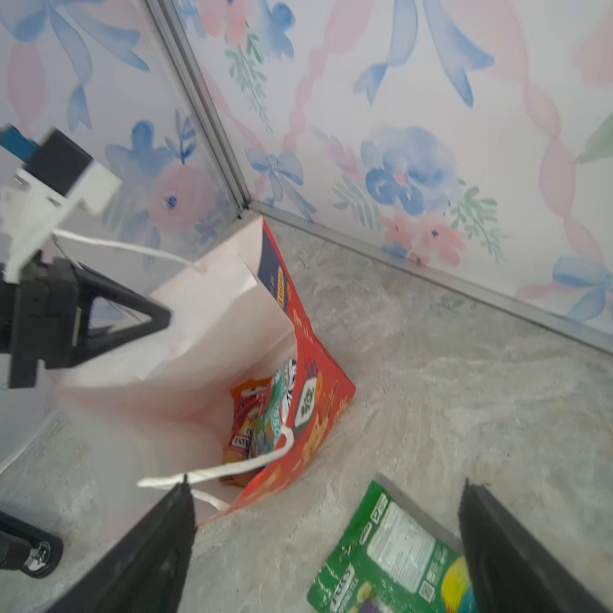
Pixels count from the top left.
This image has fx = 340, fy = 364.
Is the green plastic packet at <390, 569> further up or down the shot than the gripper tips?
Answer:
Down.
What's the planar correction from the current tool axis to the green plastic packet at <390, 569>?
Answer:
6.8cm to the right / 30.1cm down.
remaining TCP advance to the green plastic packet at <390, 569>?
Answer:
14.1cm.
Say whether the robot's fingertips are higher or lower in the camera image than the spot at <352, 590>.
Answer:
Higher.
